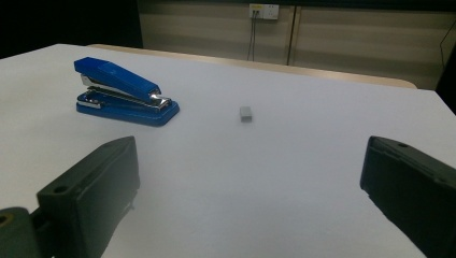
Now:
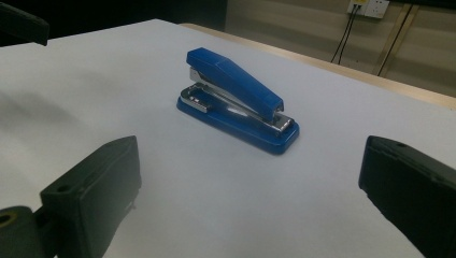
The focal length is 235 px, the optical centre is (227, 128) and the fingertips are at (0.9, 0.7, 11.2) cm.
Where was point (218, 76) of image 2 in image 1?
[103, 76]
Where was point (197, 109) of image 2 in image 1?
[92, 107]
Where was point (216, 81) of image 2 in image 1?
[103, 81]
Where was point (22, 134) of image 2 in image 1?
out of view
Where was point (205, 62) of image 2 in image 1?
[90, 67]
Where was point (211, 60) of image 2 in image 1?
[94, 65]
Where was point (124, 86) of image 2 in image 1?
[23, 103]
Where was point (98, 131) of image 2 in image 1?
[3, 142]
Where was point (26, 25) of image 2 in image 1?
out of view
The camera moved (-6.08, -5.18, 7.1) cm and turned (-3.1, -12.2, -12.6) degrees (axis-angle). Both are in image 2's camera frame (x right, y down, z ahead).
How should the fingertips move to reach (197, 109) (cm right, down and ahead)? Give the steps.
In image 1: (92, 107)
Lens distortion: small
Without the rotation = (92, 107) rotated by (3.1, 12.2, 12.6) degrees = (159, 75)
Parallax in x = 159 − 197 = -38 px
Pixels from centre = 159 − 227 = -68 px
Depth = (focal length × move right − pixels from centre × move ahead) ÷ parallax = (235 × (-6.08) − (-68) × 7.1) ÷ (-38) = (-1428.8 − (-482.8)) ÷ (-38) = -946 ÷ (-38) = 24.9 cm
Right of the camera = (x − centre x) × depth ÷ focal length = (197 − 227) × 24.9 ÷ 235 = -3.2 cm
Down from the camera = (y − centre y) × depth ÷ focal length = (109 − 128) × 24.9 ÷ 235 = -2.0 cm
Offset = (right, down, depth) − fingertips = (-3.2, -2.0, 24.9) − (0.9, 0.7, 11.2) = (-4.1, -2.7, 13.7) cm
Would closing now pinch that exact spot? no
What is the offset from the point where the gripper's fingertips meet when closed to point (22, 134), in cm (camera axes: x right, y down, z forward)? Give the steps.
In image 1: out of view, so can't triangulate
Estimated depth ≈ 21.7 cm
Right of the camera ≈ -19.2 cm
Down from the camera ≈ 0.6 cm
Offset = (right, down, depth) − fingertips = (-19.2, 0.6, 21.7) − (0.9, 0.7, 11.2) = (-20.1, -0.1, 10.5) cm
Would closing now pinch that exact spot? no
